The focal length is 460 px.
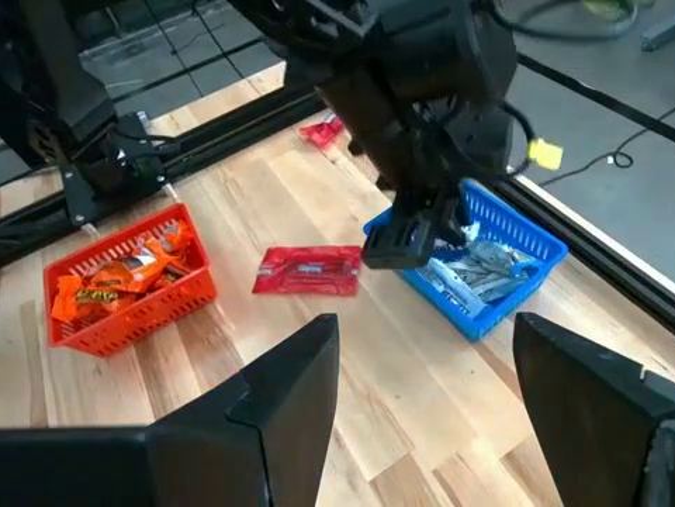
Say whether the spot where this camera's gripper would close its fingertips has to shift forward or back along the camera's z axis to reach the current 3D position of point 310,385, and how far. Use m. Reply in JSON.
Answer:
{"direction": "back", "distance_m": 0.028}

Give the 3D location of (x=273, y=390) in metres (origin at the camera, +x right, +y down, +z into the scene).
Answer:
(-0.009, 0.020, 0.069)

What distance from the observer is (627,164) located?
1.596 meters

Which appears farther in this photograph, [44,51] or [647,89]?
[647,89]

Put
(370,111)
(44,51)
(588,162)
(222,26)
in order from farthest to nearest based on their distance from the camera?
(222,26) > (588,162) > (44,51) > (370,111)

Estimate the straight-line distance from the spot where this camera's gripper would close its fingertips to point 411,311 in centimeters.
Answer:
32.9

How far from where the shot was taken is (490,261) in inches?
15.23

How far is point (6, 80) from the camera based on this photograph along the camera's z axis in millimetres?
900

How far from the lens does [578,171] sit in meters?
1.627

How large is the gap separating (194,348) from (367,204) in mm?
240

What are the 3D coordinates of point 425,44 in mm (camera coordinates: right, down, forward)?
(51, -120, 256)

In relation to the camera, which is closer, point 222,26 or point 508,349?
point 508,349

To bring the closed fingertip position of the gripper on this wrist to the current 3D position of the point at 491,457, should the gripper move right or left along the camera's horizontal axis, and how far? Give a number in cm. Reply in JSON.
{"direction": "right", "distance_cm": 9.3}

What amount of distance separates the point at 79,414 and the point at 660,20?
9.383 ft

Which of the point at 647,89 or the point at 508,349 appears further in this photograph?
the point at 647,89

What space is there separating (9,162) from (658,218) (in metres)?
2.966

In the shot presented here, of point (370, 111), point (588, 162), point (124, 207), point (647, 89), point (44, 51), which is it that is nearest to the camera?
point (370, 111)

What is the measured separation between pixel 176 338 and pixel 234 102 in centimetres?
42.3

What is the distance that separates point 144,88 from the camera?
2726 mm

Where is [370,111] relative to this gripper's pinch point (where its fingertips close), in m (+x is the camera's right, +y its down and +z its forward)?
(0.000, -0.114, 0.202)

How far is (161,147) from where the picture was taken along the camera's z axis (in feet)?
2.164

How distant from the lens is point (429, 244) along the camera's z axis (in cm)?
32.6

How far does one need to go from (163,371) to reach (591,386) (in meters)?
0.447

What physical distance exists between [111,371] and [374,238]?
30.1cm

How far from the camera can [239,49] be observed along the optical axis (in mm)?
2799

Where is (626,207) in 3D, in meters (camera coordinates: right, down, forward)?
(1.003, -0.159, 1.475)

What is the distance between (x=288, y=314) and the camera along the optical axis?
0.462m
